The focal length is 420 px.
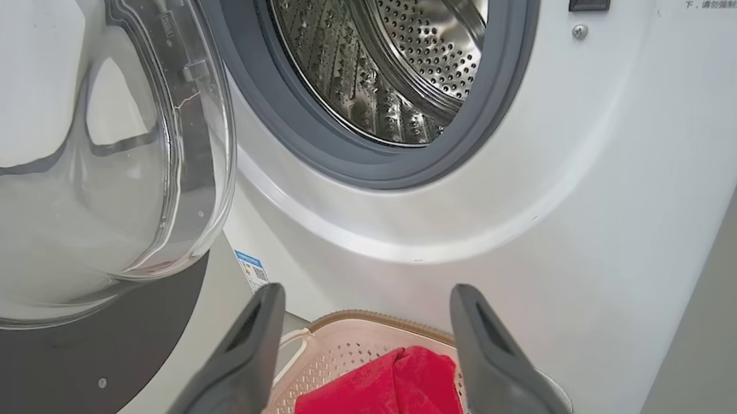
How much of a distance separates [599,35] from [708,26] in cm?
6.1

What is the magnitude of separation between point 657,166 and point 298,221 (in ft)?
1.308

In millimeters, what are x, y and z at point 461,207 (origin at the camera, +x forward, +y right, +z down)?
(423, 91, 2)

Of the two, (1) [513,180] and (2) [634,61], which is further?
(1) [513,180]

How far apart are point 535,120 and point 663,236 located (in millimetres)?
126

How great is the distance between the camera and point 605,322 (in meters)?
0.368

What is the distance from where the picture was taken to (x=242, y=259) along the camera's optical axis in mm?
736

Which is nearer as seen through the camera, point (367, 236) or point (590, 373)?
point (590, 373)

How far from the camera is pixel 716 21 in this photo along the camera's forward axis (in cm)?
23.9

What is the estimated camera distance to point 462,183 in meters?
0.412

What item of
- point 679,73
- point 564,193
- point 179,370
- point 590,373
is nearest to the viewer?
point 679,73

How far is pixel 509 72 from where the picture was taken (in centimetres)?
33.5

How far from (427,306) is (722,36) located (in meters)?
0.354

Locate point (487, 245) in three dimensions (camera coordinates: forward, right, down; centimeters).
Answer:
(40.4, 11.3, 3.8)

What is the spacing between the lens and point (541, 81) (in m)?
0.327

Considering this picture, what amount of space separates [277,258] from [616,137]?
1.619 feet

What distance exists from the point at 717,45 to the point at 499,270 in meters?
0.231

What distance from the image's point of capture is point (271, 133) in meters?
0.533

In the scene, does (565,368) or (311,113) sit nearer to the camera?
(565,368)

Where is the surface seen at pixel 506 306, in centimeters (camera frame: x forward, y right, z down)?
(42.3, 14.1, 10.3)

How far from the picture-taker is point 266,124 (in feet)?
1.744

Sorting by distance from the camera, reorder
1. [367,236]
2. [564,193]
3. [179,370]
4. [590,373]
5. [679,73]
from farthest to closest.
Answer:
[179,370]
[367,236]
[590,373]
[564,193]
[679,73]

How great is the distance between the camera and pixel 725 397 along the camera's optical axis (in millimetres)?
528
